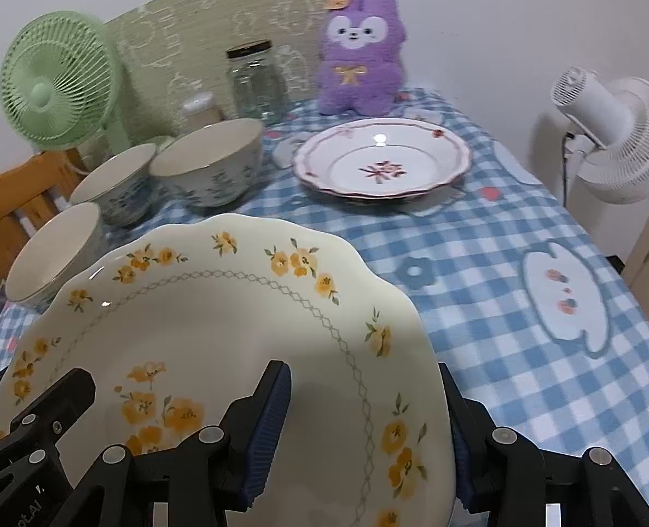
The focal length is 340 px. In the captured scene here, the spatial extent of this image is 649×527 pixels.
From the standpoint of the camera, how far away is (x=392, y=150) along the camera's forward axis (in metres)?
0.367

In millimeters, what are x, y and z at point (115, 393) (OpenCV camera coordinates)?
(-108, 63, 137)

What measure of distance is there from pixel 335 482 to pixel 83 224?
1.029ft

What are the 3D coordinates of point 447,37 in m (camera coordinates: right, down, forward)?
(0.215, -0.427, 0.494)

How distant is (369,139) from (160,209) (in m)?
0.265

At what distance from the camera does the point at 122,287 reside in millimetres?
164

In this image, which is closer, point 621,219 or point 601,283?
point 601,283

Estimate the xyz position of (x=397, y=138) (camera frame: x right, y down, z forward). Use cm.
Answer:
(8.3, -14.8, 37.1)

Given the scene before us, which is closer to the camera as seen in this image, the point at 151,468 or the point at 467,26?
the point at 151,468

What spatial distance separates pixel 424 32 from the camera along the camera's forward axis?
489mm

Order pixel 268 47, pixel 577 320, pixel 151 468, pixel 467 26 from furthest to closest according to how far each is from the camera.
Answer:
pixel 467 26 → pixel 268 47 → pixel 577 320 → pixel 151 468

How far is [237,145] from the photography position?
359 millimetres

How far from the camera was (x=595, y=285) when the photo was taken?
0.646 feet

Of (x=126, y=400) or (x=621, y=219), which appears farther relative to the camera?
(x=621, y=219)

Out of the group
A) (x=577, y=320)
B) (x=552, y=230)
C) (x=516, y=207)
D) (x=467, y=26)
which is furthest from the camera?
(x=467, y=26)

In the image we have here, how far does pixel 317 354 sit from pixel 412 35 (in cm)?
60.1

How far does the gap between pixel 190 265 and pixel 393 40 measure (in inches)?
17.88

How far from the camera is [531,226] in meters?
0.255

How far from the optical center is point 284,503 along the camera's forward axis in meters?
0.101

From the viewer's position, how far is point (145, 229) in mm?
349

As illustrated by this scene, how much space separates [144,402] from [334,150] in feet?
1.037

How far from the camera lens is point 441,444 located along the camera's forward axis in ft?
0.244

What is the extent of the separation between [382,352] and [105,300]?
0.152 metres
